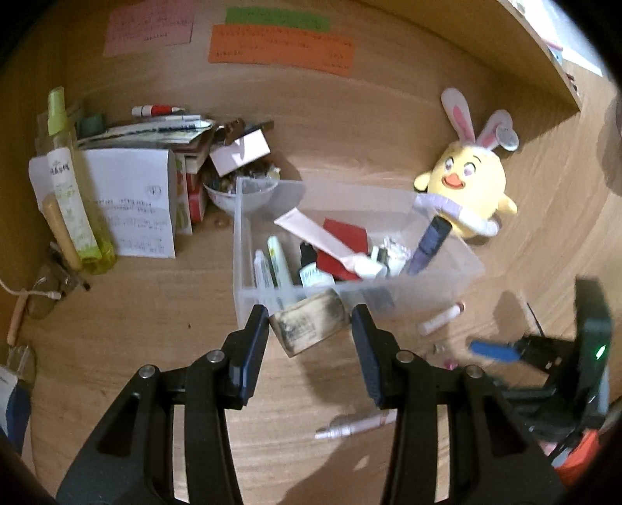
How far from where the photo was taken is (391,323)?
237 millimetres

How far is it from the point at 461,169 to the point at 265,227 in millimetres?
329

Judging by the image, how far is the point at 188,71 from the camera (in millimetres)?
226

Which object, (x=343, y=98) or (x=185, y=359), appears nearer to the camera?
(x=185, y=359)

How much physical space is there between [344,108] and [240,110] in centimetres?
15.9

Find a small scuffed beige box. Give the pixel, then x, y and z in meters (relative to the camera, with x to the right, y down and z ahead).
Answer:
[311, 328], at (0.000, 0.040, 0.121)

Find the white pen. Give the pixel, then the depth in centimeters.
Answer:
(358, 423), 15.2 centimeters

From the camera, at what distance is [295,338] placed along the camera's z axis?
4.63 inches

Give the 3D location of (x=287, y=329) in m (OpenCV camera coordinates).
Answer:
(-0.012, 0.040, 0.119)

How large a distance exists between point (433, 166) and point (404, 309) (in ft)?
1.14

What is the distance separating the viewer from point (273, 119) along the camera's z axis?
314 mm

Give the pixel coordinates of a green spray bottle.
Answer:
(74,194)

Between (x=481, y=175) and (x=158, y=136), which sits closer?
(x=158, y=136)

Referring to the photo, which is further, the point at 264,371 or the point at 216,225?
the point at 216,225

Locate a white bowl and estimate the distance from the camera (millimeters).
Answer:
(222, 198), 278 millimeters

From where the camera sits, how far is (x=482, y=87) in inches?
11.85

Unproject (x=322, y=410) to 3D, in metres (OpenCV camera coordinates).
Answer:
(0.009, 0.128, 0.162)

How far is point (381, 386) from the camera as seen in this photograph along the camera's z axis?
0.212ft

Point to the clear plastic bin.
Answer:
(349, 301)

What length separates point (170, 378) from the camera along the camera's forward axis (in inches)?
2.61

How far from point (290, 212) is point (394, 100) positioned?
0.26m

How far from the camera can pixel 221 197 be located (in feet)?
0.92
